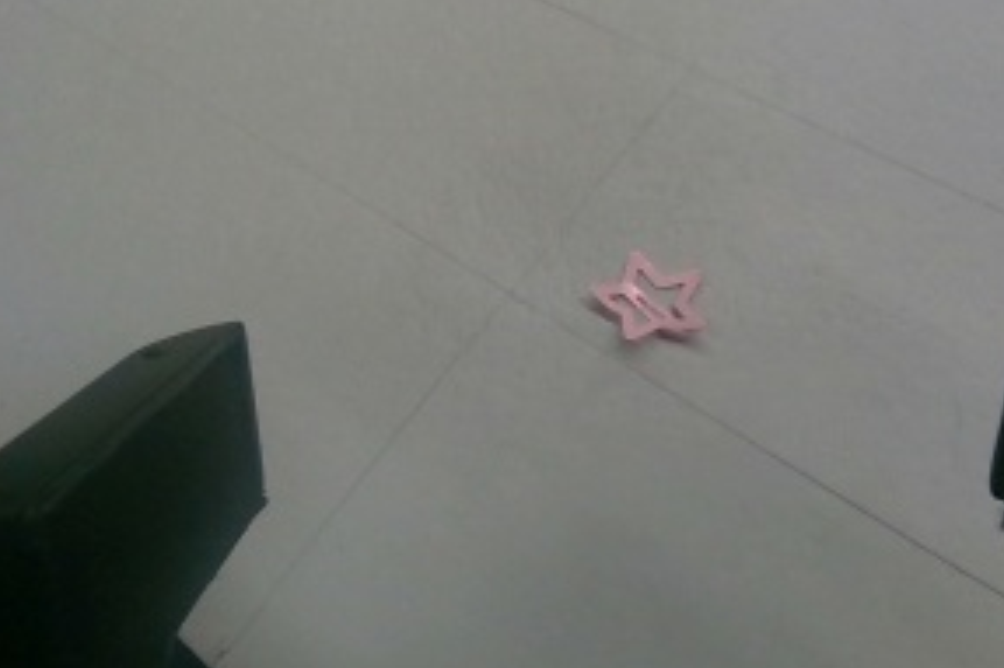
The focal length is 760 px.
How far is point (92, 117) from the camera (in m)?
0.236
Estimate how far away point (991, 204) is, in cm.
20.6
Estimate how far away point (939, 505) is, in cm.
17.2
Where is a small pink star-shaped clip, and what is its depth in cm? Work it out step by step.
Pixel: (645, 316)
Edges: (597, 300), (694, 292)
Size in pixels = sqrt((694 - 597)^2 + (300 - 292)^2) = 97 px
True size ≈ 2.5 cm
Depth = focal length * true size / size in pixels = 760 * 2.5 / 97 = 19.6 cm
